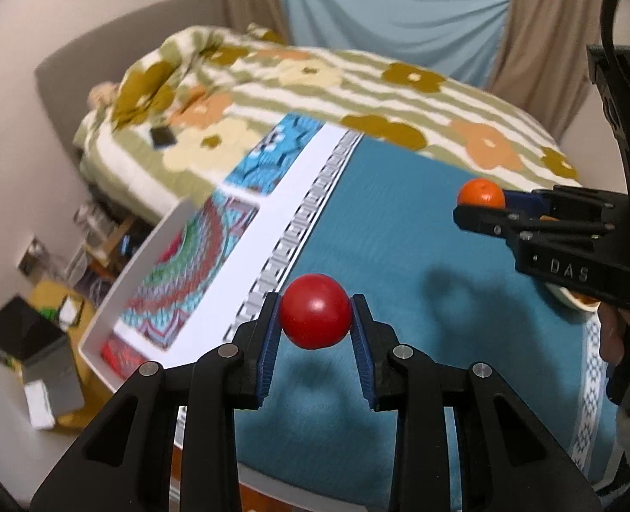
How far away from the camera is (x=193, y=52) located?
698 millimetres

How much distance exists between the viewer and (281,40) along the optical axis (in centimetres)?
117.8

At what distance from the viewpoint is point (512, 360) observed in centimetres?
20.1

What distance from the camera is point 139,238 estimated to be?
2.684ft

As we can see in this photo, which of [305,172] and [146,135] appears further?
[146,135]

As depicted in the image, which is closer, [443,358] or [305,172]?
[443,358]

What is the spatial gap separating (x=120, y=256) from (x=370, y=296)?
3.155 feet

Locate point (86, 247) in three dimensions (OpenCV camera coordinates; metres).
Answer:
(-1.013, -0.009, 0.865)

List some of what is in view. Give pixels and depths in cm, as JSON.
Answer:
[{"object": "mandarin", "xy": [481, 193], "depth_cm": 15.2}, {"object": "blue cloth", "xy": [405, 250], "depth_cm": 26.8}, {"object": "white tray", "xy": [145, 267], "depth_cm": 22.2}, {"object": "small red fruit", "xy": [316, 317], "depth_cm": 10.2}]

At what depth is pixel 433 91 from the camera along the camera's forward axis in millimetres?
832

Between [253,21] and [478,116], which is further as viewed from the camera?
[253,21]

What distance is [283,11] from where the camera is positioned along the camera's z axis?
3.457ft

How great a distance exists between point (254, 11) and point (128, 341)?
1.776m

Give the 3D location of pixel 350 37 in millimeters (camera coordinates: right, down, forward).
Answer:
(207, -1232, 1133)

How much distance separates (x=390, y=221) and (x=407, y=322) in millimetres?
115

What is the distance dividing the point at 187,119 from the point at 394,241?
0.797m

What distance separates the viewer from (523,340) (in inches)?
8.29

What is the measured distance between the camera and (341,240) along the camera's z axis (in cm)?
27.2
